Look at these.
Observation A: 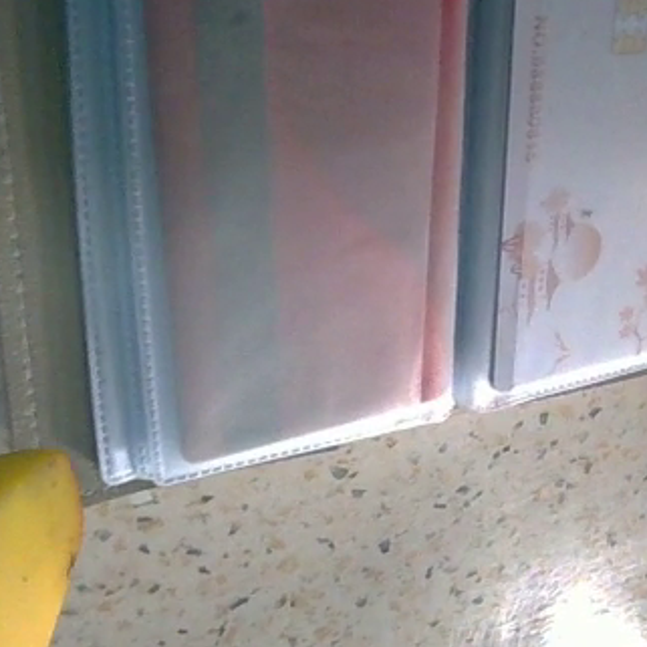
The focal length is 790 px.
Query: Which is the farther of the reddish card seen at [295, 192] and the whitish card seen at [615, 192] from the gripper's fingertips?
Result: the whitish card
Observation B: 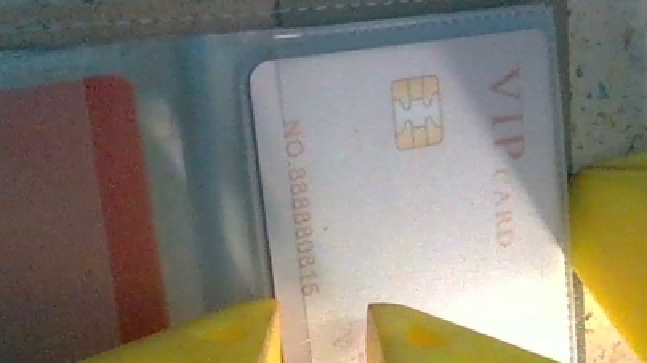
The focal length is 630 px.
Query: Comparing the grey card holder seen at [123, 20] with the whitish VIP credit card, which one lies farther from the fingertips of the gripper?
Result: the grey card holder
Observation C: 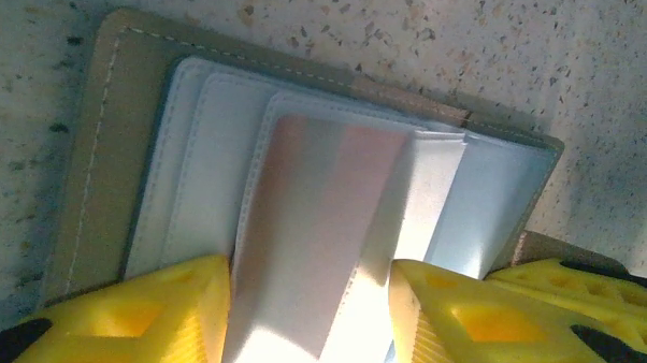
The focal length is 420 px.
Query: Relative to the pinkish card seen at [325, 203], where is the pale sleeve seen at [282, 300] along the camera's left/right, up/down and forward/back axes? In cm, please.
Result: left 1.1 cm, down 2.5 cm and forward 0.1 cm
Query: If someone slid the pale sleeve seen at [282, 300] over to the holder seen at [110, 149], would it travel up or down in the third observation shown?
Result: up
